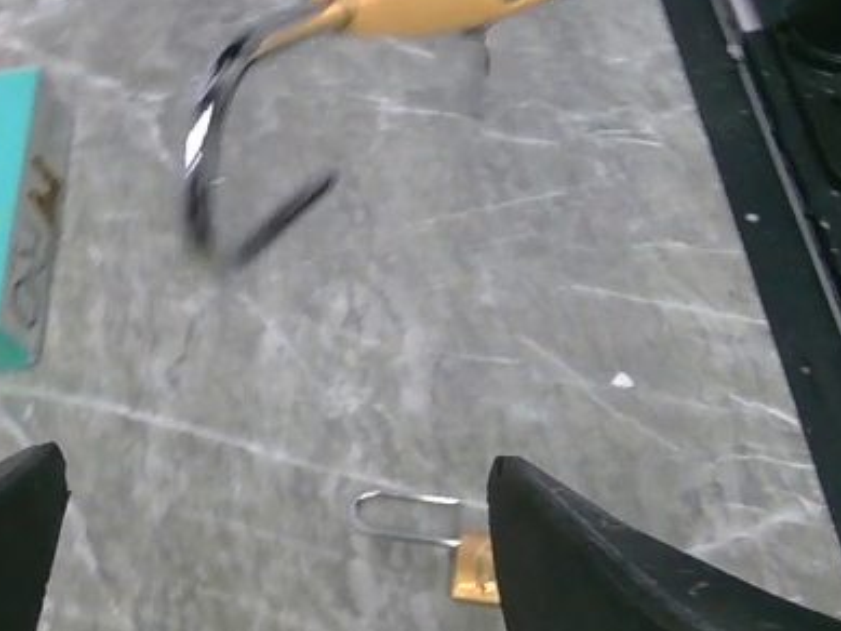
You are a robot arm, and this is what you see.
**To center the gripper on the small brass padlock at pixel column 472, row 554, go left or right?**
right

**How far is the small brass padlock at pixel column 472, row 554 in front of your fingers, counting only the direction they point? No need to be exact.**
4 in

